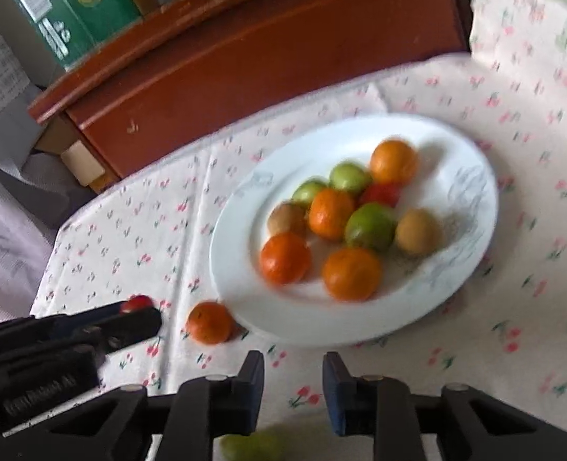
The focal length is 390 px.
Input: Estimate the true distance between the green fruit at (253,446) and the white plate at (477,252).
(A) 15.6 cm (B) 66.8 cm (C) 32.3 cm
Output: A
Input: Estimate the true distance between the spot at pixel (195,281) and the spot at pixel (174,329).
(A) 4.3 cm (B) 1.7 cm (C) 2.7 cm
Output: A
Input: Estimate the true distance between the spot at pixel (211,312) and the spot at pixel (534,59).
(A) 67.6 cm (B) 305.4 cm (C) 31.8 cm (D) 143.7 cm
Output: C
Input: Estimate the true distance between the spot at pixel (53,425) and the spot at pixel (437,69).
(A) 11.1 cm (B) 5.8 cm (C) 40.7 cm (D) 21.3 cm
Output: C
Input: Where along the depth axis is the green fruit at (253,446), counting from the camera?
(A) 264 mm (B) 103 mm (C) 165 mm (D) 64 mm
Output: C
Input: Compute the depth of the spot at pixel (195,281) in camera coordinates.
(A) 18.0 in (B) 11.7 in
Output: B
